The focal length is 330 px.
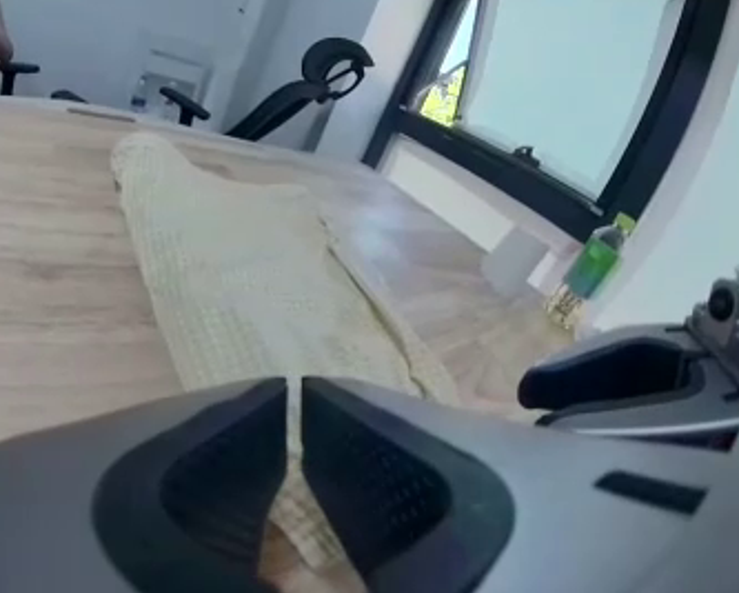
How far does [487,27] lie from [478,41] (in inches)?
2.61

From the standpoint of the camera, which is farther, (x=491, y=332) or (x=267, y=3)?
(x=267, y=3)

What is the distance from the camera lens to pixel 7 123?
0.225 meters

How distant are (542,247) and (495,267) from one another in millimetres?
81

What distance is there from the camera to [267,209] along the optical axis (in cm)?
36.1

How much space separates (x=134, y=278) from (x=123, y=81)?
5.949 feet

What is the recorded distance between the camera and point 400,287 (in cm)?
39.5

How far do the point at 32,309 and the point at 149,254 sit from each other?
95 mm

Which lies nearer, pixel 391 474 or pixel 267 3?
pixel 391 474

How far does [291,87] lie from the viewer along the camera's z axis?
601 millimetres

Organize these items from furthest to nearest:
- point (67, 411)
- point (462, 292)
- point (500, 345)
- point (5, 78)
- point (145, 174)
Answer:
point (5, 78), point (462, 292), point (500, 345), point (145, 174), point (67, 411)

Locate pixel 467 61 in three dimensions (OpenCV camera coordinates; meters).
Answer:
(0.462, -0.960, 1.205)

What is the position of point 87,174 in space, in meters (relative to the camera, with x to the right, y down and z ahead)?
(-0.290, -0.115, 0.252)

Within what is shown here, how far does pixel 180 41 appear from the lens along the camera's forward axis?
4.050ft

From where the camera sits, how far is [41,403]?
11.5 cm

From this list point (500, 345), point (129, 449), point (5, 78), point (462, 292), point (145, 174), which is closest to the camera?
point (129, 449)

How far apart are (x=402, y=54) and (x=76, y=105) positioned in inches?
44.29

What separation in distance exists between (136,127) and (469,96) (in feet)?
4.461

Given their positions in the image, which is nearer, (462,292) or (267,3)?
(462,292)

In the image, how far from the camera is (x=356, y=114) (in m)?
1.137

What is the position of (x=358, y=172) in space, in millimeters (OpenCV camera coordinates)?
(-20, -300, 779)

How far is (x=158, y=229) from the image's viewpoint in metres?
0.234

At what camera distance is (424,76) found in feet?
3.741
